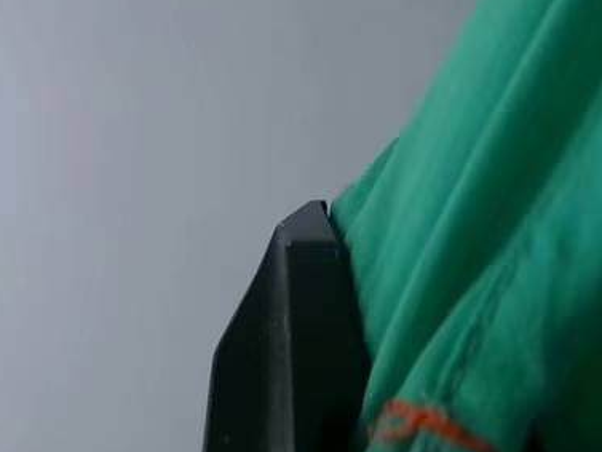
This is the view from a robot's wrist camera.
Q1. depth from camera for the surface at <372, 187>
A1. about 93 mm

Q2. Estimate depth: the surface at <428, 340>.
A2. about 66 mm

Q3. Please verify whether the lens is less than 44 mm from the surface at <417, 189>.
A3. no

